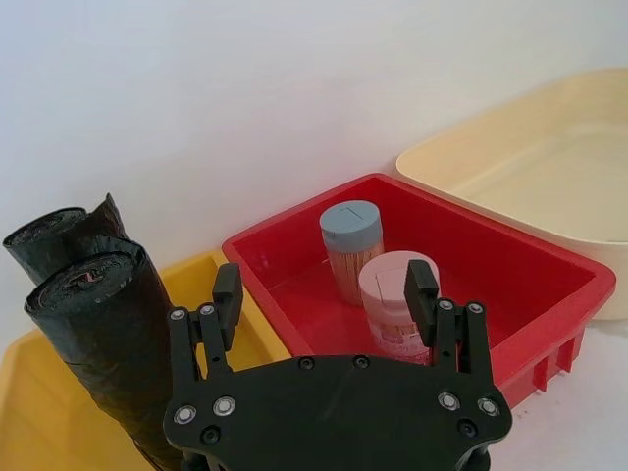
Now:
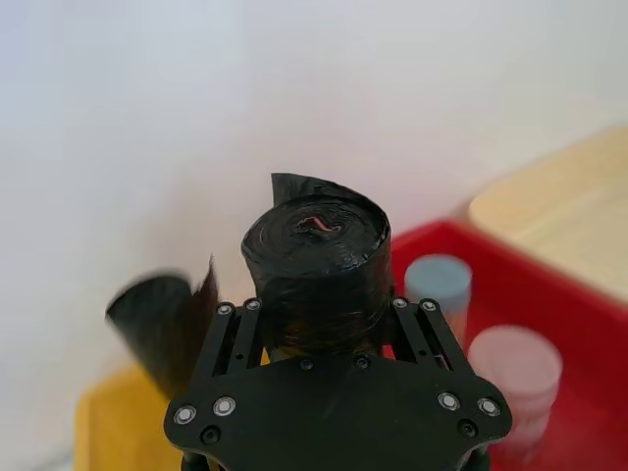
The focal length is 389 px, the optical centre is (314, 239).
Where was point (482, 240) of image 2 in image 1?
[405, 189]
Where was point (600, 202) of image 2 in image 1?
[537, 156]
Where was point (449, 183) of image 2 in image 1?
[379, 140]
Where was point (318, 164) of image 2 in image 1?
[237, 120]
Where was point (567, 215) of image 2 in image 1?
[505, 169]
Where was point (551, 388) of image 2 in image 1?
hidden
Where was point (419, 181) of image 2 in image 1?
[346, 137]
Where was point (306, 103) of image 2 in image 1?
[217, 59]
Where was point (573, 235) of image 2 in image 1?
[508, 187]
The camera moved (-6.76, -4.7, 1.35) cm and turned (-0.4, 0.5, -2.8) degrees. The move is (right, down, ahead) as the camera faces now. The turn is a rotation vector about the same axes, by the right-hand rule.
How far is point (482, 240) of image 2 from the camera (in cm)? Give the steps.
Same point in image 1: (405, 189)
Lens distortion: small
Corrected for the turn = (405, 189) rotated by (0.4, -0.5, 2.8) degrees = (404, 191)
Shift in x = 404 − 482 = -78 px
Pixels from centre = 404 − 314 = 90 px
Depth = (focal length × move right − pixels from centre × move ahead) ÷ shift = (389 × (-6.76) − 90 × 1.35) ÷ (-78) = (-2629.64 − 121.5) ÷ (-78) = -2751.14 ÷ (-78) = 35.3 cm
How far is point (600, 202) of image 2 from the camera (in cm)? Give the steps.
Same point in image 1: (537, 156)
Lens distortion: small
Corrected for the turn = (537, 156) rotated by (0.4, -0.5, 2.8) degrees = (537, 164)
Shift in x = 537 − 600 = -63 px
Pixels from centre = 537 − 314 = 223 px
Depth = (focal length × move right − pixels from centre × move ahead) ÷ shift = (389 × (-6.76) − 223 × 1.35) ÷ (-63) = (-2629.64 − 301.05) ÷ (-63) = -2930.69 ÷ (-63) = 46.5 cm
